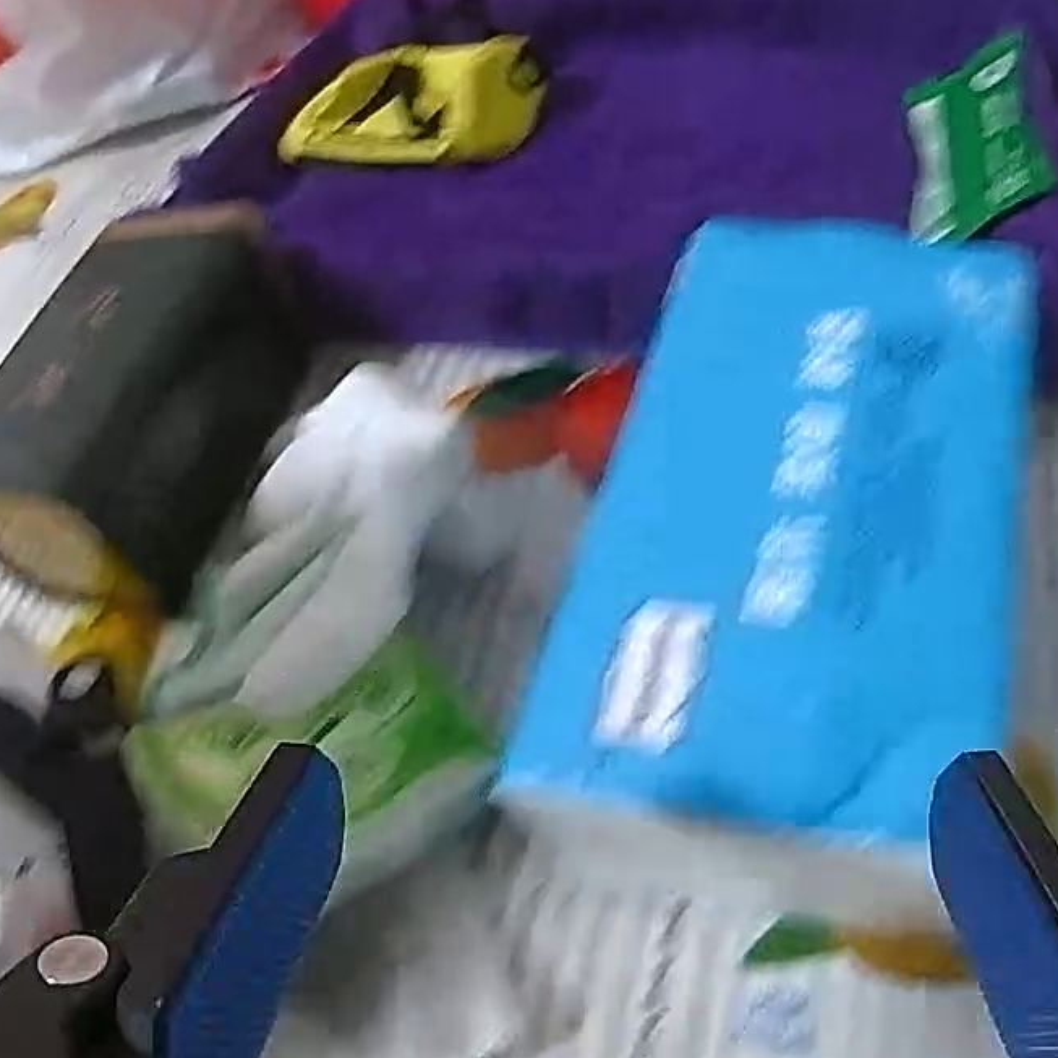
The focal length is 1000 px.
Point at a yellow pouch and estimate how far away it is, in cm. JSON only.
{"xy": [412, 106], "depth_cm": 39.7}
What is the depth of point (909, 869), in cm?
15.3
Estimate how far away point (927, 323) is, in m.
0.212
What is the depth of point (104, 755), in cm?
20.9
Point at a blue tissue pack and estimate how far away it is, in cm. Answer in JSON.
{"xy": [789, 611], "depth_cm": 17.5}
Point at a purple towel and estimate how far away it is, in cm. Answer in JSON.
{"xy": [699, 99], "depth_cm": 39.2}
